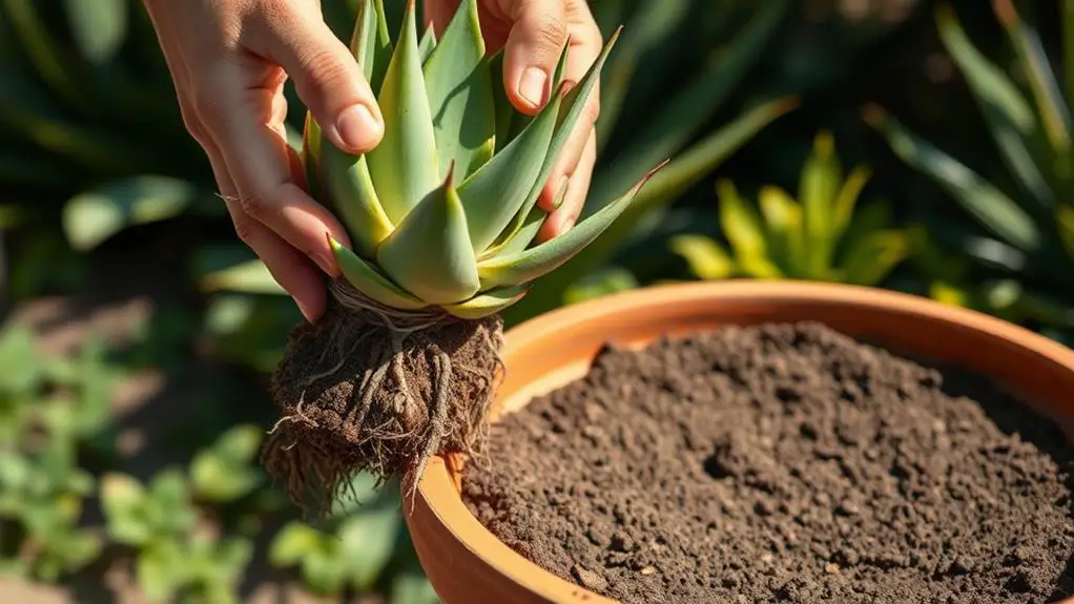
Input: The yellow-green plant at pixel (801, 229) and the exposed root: which one is nearer to the camera?
(a) the yellow-green plant
(b) the exposed root
Output: (b)
Input: Is pixel (646, 258) at a shallower depth than pixel (266, 193)?
(a) Yes
(b) No
Output: (b)
Input: I want to know how far the spiky plant leaf at pixel (553, 246) is from the camera.
(a) 66 cm
(b) 94 cm
(c) 46 cm
Output: (b)
Input: Is pixel (935, 234) less than 100 cm away from where the picture was taken?
(a) No
(b) Yes
Output: (a)
